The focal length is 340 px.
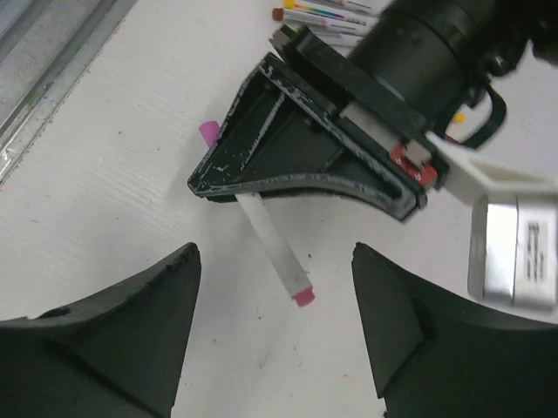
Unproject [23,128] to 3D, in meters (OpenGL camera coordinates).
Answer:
(-0.173, 0.056, -0.226)

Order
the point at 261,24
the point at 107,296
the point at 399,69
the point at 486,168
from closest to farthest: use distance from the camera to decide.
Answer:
the point at 107,296
the point at 486,168
the point at 399,69
the point at 261,24

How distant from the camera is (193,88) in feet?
0.90

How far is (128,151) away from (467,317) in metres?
0.25

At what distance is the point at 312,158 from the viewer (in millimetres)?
162

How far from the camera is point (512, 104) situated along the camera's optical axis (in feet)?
1.53

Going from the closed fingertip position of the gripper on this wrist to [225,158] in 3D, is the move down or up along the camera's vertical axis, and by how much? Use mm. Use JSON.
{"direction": "up", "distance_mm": 47}

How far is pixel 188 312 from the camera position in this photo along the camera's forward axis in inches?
5.16

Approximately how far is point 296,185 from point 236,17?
0.674 ft

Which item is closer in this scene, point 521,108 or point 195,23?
point 195,23

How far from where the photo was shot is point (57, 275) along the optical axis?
0.23 meters

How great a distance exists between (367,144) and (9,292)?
242 mm

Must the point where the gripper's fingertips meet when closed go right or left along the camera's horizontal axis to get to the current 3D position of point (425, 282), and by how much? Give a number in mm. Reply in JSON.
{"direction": "right", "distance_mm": 44}

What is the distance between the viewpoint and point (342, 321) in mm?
334

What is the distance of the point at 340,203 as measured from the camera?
0.34m

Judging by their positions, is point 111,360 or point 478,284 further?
point 478,284

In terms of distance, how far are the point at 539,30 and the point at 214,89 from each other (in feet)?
0.72

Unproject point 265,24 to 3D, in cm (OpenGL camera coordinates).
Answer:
(-1.3, 16.9, -30.4)

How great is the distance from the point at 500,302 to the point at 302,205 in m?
0.21

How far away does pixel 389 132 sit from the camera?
141 mm

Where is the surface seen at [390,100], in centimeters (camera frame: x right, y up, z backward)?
(4.4, 4.4, -13.5)

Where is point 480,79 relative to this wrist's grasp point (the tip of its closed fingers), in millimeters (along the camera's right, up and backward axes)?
(94, 78, -5)

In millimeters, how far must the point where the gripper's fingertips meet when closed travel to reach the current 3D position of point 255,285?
154

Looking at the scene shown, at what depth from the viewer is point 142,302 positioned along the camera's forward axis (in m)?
0.09

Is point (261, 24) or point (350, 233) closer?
point (261, 24)

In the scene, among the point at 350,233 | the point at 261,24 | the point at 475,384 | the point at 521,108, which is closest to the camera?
the point at 475,384

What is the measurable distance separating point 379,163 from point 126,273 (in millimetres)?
202
